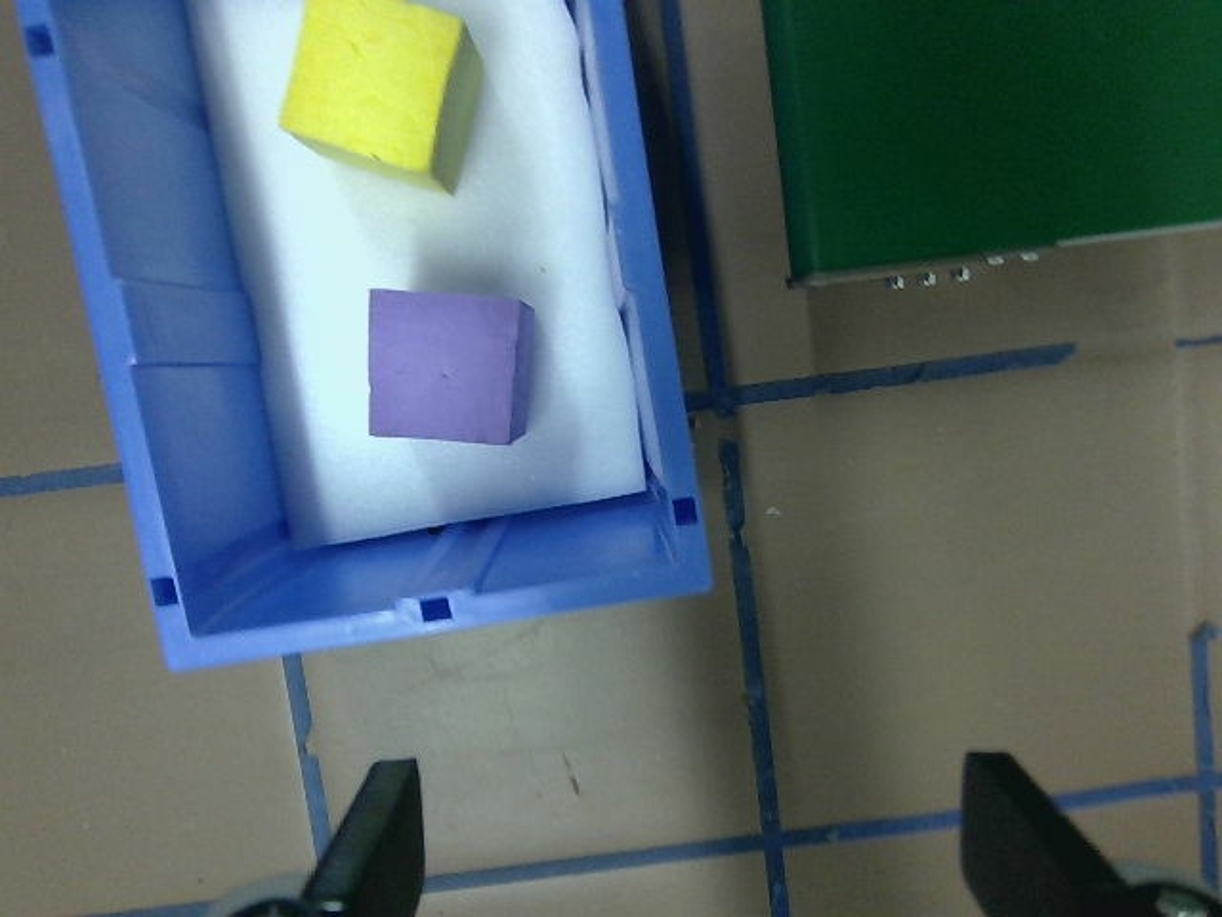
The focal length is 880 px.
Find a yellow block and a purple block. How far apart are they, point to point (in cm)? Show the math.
Yellow block: at (375, 90), depth ~ 34.7 cm
Purple block: at (449, 363), depth ~ 35.9 cm
Offset across the image ~ 10.9 cm
Depth offset = 35.9 - 34.7 = 1.2 cm
Distance = sqrt(offset across the image**2 + depth offset**2) = sqrt(10.9**2 + 1.2**2) = 11.0 cm
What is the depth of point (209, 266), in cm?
38.2
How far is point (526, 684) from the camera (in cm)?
47.0
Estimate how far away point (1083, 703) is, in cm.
47.4
